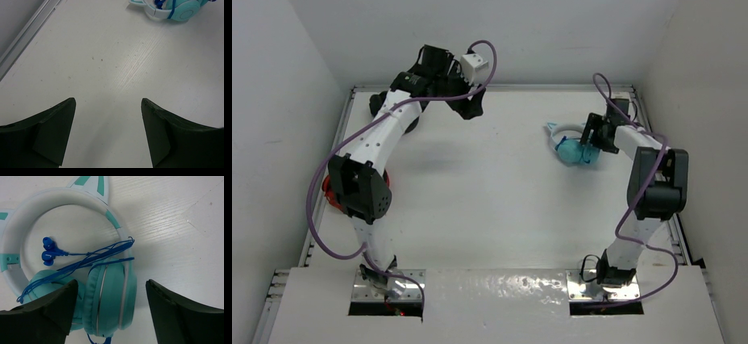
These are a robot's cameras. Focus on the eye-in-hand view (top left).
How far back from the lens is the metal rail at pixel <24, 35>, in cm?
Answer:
Roughly 42.0 cm from the viewpoint.
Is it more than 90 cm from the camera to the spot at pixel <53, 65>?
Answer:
No
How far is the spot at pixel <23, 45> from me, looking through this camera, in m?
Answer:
Looks like 0.414 m.
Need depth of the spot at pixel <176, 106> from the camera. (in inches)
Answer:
Estimated at 15.5 in.
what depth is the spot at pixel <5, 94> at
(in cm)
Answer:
Around 39.5 cm.
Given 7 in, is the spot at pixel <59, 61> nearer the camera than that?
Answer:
No
